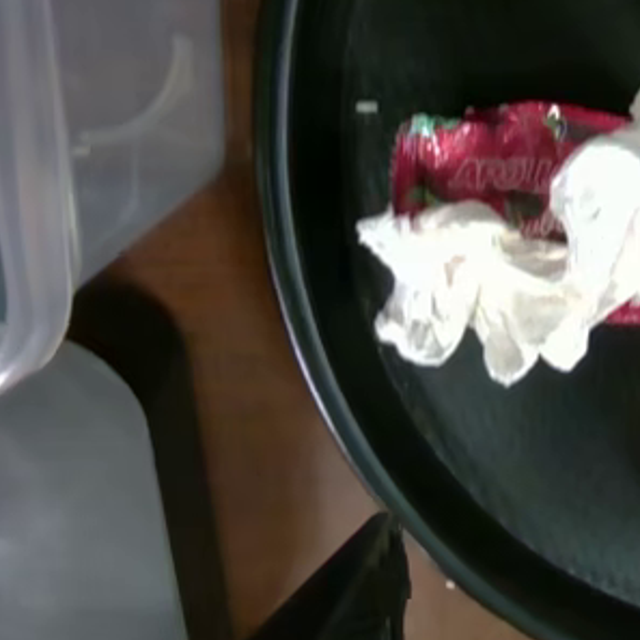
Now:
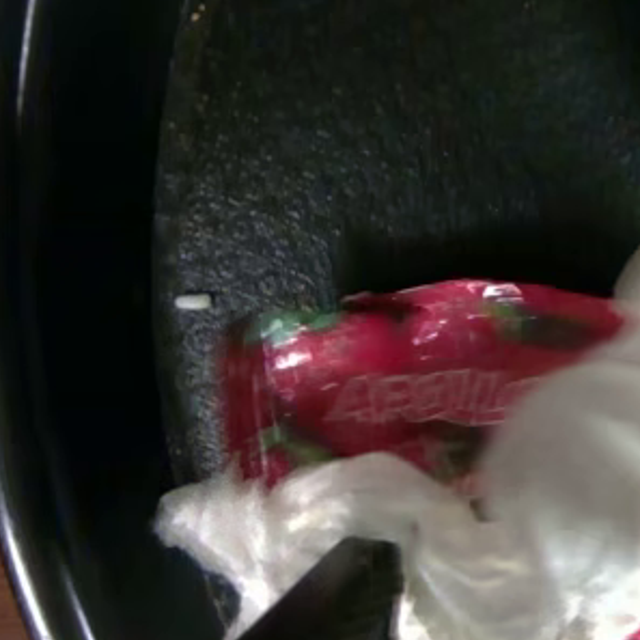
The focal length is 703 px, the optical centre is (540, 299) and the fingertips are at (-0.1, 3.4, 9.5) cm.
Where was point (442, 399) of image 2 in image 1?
[517, 175]
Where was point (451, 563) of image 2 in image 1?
[514, 256]
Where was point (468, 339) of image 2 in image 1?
[535, 138]
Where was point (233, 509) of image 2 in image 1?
[393, 228]
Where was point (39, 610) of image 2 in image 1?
[299, 274]
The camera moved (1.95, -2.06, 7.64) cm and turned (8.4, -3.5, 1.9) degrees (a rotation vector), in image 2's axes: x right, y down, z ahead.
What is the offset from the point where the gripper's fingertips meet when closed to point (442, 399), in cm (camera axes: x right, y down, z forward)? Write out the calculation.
In image 1: (517, 175)
Lens distortion: small
Without the rotation = (517, 175) rotated by (-8.4, 3.5, -1.9) degrees = (558, 279)
Parallax in y = 279 - 399 = -120 px
Pixels from centre = 279 - 299 = -20 px
Depth = (focal length · move down - pixels from centre · move ahead) / parallax = (703 · (-2.06) - (-20) · 7.64) / (-120) = (-1448.18 - (-152.8)) / (-120) = -1295.38 / (-120) = 10.8 cm
Right of the camera = (x - centre x) · depth / focal length = (442 - 540) · 10.8 / 703 = -1.5 cm
Down from the camera = (y - centre y) · depth / focal length = (399 - 299) · 10.8 / 703 = 1.5 cm
From the fingertips = (right, down, depth) - fingertips = (-1.5, 1.5, 10.8) - (-0.1, 3.4, 9.5) = (-1.4, -1.9, 1.3) cm
Between the fingers? no
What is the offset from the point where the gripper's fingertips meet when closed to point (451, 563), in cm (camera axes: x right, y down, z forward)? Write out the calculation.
In image 1: (514, 256)
Lens distortion: small
Without the rotation = (514, 256) rotated by (-8.4, 3.5, -1.9) degrees = (557, 359)
Parallax in y = 359 - 563 = -204 px
Pixels from centre = 359 - 299 = 60 px
Depth = (focal length · move down - pixels from centre · move ahead) / parallax = (703 · (-2.06) - 60 · 7.64) / (-204) = (-1448.18 - 458.4) / (-204) = -1906.58 / (-204) = 9.3 cm
Right of the camera = (x - centre x) · depth / focal length = (451 - 540) · 9.3 / 703 = -1.2 cm
Down from the camera = (y - centre y) · depth / focal length = (563 - 299) · 9.3 / 703 = 3.5 cm
From the fingertips = (right, down, depth) - fingertips = (-1.2, 3.5, 9.3) - (-0.1, 3.4, 9.5) = (-1.1, 0.1, -0.2) cm
Between the fingers? yes
